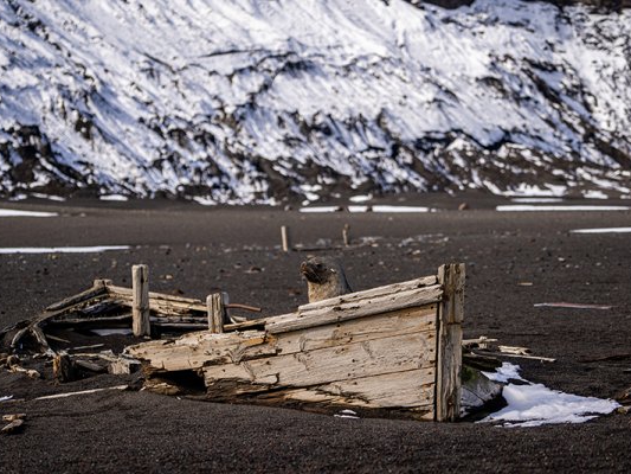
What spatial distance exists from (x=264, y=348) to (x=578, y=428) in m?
2.46

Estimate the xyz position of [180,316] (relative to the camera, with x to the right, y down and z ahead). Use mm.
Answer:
(-1606, 951, 12274)

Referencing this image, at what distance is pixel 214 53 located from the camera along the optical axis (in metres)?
70.7

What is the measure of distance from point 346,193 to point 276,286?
39583 millimetres

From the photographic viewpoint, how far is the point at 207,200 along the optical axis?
2162 inches

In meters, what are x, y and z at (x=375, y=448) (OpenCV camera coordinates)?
(0.38, 1.32, 6.46)

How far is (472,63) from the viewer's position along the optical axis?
3108 inches

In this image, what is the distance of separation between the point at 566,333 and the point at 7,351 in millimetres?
6545

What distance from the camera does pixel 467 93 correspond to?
7551cm

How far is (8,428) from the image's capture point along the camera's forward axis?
7.46 m

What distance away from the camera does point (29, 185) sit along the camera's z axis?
174ft

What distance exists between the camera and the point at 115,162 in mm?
57621

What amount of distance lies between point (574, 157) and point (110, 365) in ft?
217

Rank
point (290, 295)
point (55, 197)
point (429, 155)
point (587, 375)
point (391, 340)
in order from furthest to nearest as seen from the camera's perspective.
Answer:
point (429, 155)
point (55, 197)
point (290, 295)
point (587, 375)
point (391, 340)

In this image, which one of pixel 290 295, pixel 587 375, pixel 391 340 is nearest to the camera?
pixel 391 340

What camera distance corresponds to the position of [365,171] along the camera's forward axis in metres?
63.1

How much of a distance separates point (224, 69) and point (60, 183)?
18.8 m

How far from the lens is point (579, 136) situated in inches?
3013

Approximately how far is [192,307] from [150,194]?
143ft

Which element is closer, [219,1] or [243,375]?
[243,375]

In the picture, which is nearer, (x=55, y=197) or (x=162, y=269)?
(x=162, y=269)

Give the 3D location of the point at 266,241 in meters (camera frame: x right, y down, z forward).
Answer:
(-1.45, 0.12, 30.84)

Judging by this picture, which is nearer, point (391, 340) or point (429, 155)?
point (391, 340)
